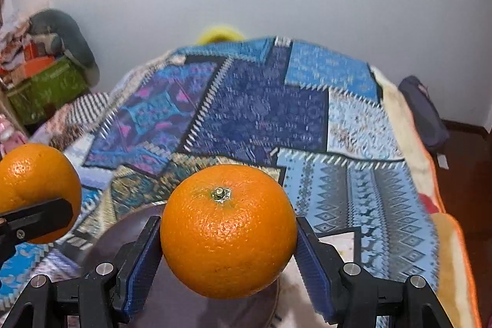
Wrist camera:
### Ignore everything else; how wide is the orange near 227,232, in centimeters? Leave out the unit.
5.7

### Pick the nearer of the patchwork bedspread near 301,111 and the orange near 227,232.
orange

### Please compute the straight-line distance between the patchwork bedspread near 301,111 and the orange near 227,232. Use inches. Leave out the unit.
12.8

